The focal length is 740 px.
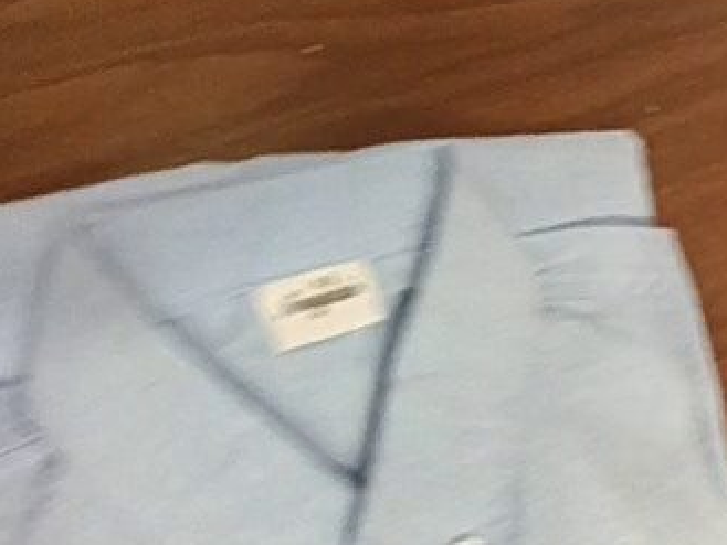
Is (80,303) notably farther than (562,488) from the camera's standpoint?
No

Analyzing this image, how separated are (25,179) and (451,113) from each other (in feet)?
0.486

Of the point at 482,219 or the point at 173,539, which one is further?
the point at 482,219

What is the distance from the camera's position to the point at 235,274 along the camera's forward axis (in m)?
0.208

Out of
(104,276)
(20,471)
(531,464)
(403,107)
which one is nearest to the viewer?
(20,471)

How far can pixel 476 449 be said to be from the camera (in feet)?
0.715

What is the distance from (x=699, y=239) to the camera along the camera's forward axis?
0.295 m

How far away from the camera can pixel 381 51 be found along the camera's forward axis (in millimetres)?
260

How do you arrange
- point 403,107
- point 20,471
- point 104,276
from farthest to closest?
point 403,107
point 104,276
point 20,471

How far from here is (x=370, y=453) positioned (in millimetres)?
211

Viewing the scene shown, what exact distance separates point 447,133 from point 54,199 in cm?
13.6

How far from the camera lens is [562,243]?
251 mm

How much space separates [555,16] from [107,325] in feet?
0.691

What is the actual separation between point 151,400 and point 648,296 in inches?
6.86

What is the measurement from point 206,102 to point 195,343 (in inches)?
3.19

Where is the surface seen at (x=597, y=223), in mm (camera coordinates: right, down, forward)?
(84, -18, 260)

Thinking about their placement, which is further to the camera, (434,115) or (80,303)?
(434,115)

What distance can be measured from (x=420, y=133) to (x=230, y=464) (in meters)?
0.131

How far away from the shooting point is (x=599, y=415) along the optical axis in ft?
0.780

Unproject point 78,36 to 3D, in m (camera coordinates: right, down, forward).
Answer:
(-0.095, -0.077, 0.227)

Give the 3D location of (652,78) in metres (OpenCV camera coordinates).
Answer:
(0.124, -0.088, 0.301)

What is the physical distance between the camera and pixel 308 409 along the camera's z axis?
0.686 feet

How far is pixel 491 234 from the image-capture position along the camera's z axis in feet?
0.763
